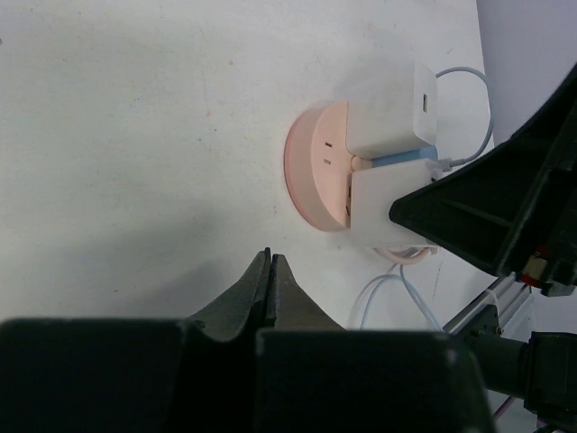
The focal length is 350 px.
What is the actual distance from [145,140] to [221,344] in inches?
7.04

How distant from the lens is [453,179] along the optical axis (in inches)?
7.52

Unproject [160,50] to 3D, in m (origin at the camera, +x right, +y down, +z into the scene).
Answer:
(-0.073, -0.098, 0.203)

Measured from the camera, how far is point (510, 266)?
162mm

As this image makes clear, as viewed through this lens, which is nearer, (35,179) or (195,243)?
(35,179)

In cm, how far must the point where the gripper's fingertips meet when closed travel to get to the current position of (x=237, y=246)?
8.6

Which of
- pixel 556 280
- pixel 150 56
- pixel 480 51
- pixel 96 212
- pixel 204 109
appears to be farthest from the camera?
pixel 480 51

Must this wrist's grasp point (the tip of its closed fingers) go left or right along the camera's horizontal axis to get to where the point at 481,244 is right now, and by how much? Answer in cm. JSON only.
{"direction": "right", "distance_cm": 10.4}

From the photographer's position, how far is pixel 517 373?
0.373m

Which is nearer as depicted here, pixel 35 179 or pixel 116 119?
pixel 35 179

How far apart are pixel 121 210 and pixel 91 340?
0.168 meters

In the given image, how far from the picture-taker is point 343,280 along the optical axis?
300 millimetres

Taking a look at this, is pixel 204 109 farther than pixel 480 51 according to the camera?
No

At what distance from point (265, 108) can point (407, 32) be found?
0.240 m

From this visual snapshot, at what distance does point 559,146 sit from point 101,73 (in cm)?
21.8

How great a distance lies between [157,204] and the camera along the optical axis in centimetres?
19.8

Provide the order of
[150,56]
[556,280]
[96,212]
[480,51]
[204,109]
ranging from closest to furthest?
[556,280] → [96,212] → [150,56] → [204,109] → [480,51]

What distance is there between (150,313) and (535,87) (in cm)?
65.9

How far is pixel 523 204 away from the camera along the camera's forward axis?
6.06 inches

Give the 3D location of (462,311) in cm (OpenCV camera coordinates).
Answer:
(22.7, 12.0, 45.2)

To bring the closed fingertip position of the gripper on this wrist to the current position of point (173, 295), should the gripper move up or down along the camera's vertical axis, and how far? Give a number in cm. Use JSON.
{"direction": "down", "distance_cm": 2.6}

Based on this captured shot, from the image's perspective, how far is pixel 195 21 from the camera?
0.218m

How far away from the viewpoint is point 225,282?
0.225m

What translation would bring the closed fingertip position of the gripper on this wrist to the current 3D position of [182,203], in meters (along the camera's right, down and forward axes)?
(-0.056, -0.027, 0.058)

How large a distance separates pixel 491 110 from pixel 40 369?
0.721m

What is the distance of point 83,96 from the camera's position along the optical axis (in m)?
0.175

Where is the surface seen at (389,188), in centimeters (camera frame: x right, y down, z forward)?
(6.7, -2.0, 23.1)
